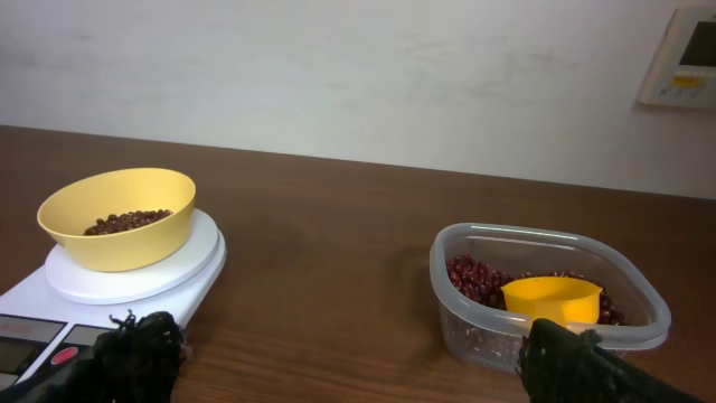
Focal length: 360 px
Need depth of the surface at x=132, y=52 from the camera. 59.7 cm
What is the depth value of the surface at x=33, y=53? 62.2 cm
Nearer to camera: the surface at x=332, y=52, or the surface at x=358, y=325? the surface at x=358, y=325
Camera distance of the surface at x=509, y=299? 27.1 cm
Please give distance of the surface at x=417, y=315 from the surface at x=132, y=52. 61.4 cm
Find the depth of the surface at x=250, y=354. 28.6 cm
